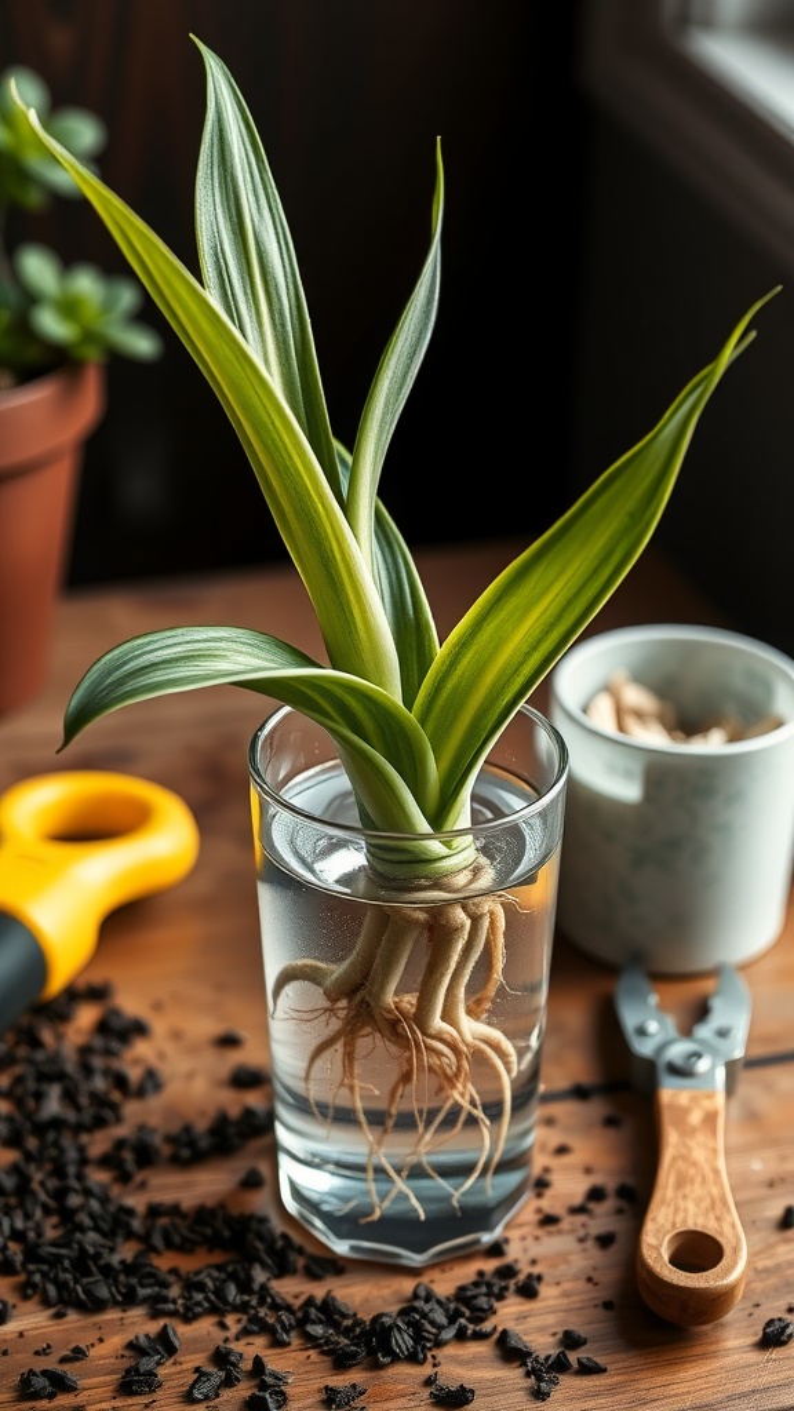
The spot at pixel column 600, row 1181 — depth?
I'd say 719 mm.
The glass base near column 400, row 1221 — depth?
I'd say 686 mm.
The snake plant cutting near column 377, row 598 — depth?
I'd say 622 mm.
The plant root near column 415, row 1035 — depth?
I'd say 652 mm.
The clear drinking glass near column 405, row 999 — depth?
I'd say 649 mm.
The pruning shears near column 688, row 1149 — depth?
I'd say 701 mm.
